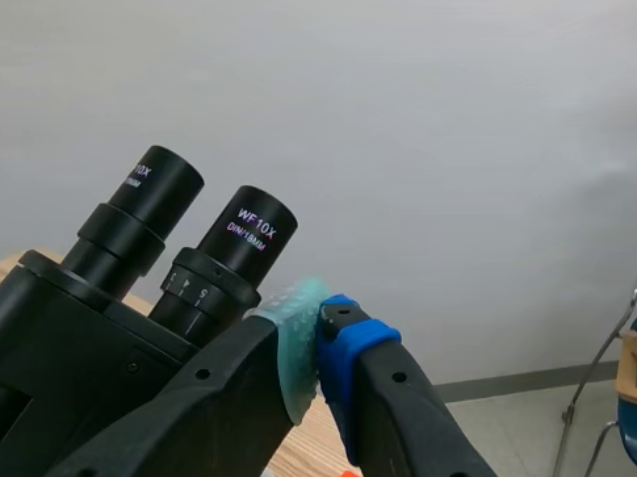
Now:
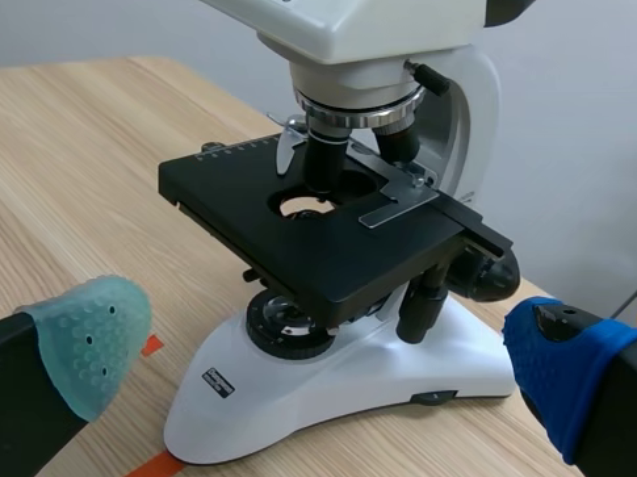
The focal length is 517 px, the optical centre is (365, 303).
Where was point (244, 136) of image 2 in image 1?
hidden
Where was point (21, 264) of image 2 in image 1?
out of view
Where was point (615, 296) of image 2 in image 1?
[595, 330]
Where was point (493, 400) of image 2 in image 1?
out of view
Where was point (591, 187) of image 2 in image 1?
[538, 232]
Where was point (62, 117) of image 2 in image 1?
out of view
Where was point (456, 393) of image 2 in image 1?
out of view
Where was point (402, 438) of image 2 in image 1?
out of view
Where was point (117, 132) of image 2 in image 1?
out of view
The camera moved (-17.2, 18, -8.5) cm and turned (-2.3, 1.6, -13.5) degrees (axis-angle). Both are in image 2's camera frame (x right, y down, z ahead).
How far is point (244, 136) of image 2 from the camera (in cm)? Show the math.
In image 1: hidden, so can't triangulate
Depth by eye ≈ 73.2 cm
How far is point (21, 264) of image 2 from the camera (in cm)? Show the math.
In image 1: out of view, so can't triangulate
Depth by eye ≈ 45.4 cm
